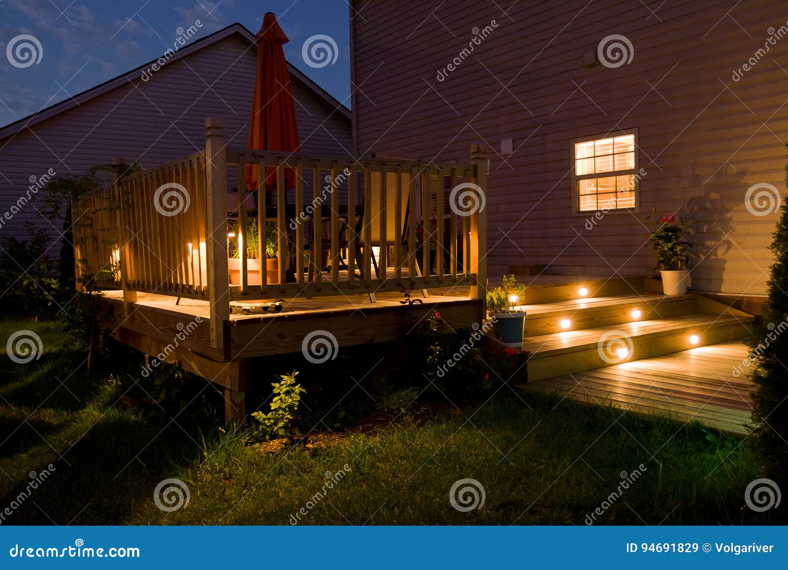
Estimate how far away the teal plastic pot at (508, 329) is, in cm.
434.8
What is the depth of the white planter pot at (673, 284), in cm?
648.0
